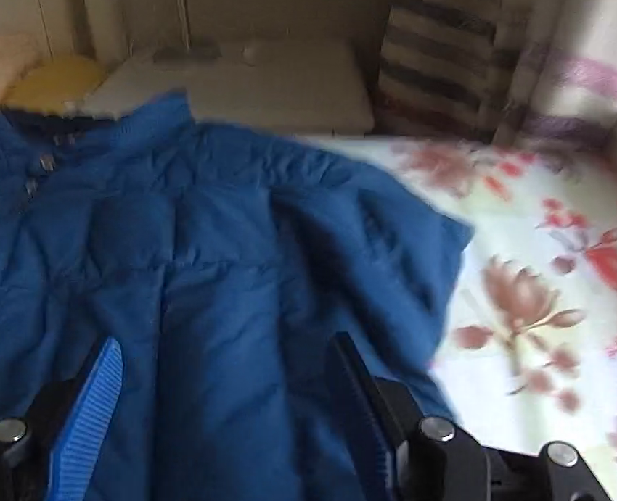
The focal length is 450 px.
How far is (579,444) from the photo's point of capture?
7.12 inches

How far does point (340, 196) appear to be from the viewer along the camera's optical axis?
249mm

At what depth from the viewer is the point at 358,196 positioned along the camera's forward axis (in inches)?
10.05

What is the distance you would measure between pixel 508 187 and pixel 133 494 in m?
0.318

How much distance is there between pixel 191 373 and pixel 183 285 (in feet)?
0.143

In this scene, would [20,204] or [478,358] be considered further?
[20,204]

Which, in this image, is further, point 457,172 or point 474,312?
point 457,172

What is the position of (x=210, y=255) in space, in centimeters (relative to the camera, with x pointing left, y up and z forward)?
(4.4, -0.2, 20.1)

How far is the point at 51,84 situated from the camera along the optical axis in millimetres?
795

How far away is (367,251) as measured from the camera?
21.3 centimetres

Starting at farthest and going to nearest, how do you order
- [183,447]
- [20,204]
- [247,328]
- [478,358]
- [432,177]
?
[432,177], [20,204], [478,358], [247,328], [183,447]

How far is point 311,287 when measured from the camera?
0.645 ft

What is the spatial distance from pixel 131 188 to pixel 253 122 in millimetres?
441

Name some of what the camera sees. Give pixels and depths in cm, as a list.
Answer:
- sheet (589,336): 22.8 cm

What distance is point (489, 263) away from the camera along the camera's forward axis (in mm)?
267

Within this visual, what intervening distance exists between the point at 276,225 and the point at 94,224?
96 millimetres

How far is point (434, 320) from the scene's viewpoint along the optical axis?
0.659 ft

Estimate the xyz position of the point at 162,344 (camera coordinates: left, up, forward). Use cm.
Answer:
(5.7, -3.7, 16.9)
